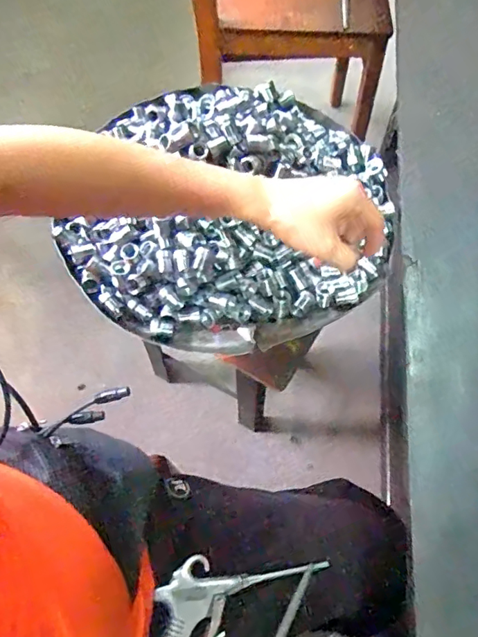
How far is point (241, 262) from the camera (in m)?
0.50
